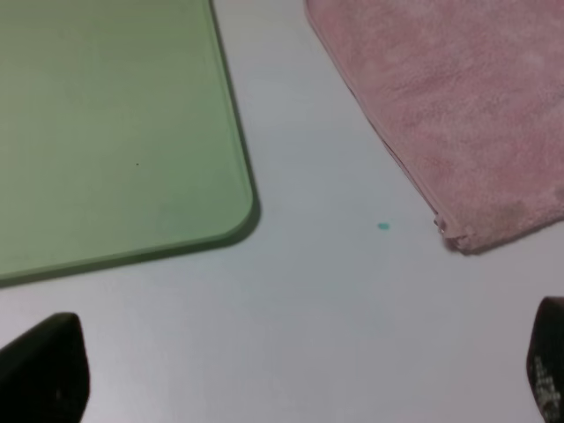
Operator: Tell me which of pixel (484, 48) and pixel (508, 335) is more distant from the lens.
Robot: pixel (484, 48)
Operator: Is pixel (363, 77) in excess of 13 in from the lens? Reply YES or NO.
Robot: YES
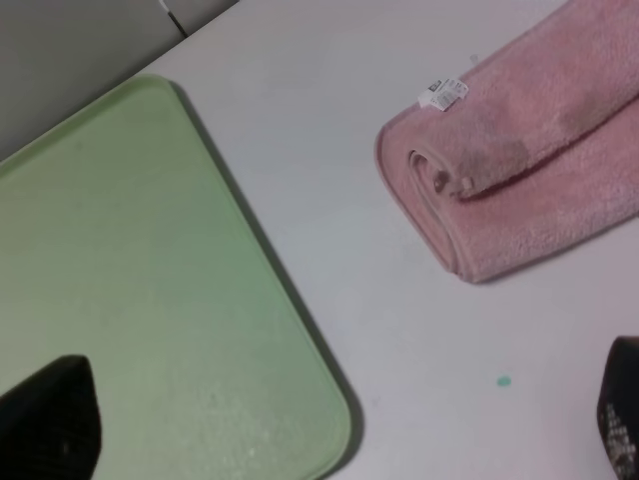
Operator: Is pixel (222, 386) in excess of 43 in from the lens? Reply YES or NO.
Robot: NO
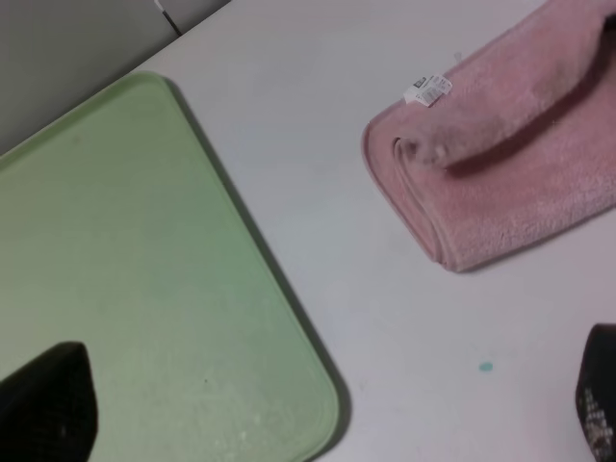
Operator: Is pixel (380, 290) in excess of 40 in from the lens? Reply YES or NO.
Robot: NO
